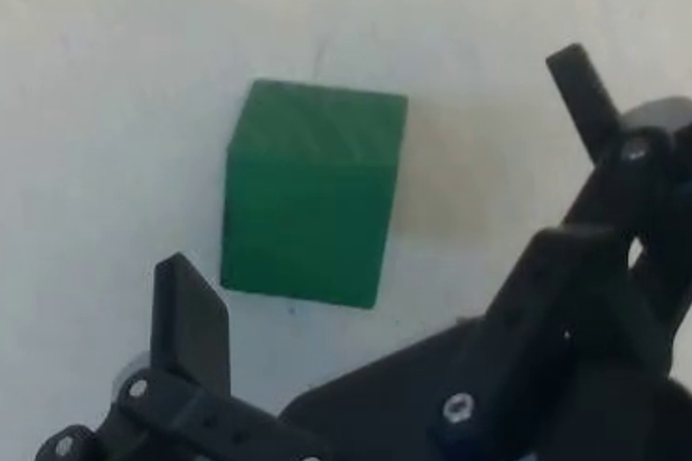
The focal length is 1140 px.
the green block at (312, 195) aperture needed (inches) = 1.9
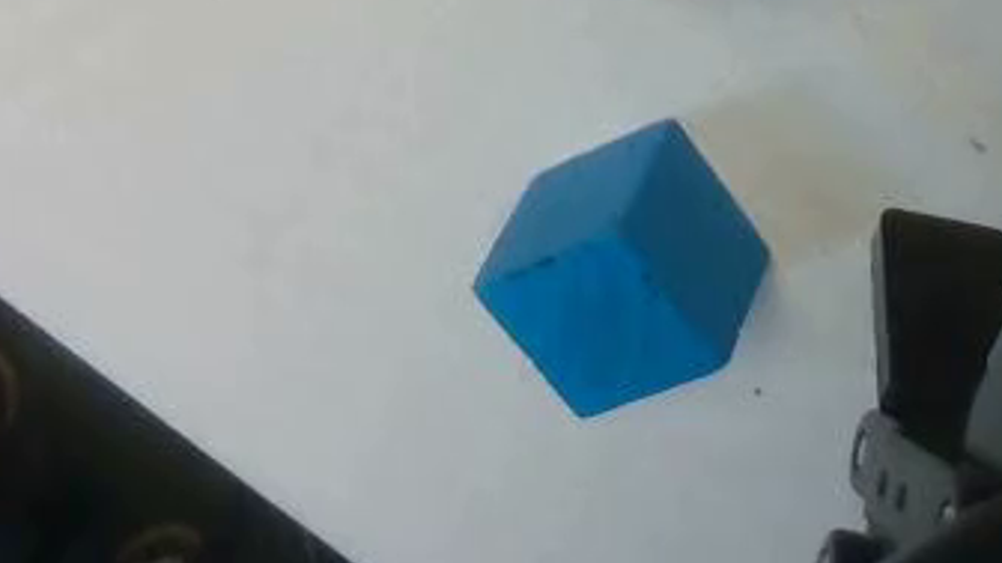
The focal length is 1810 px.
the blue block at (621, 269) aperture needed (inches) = 2.7
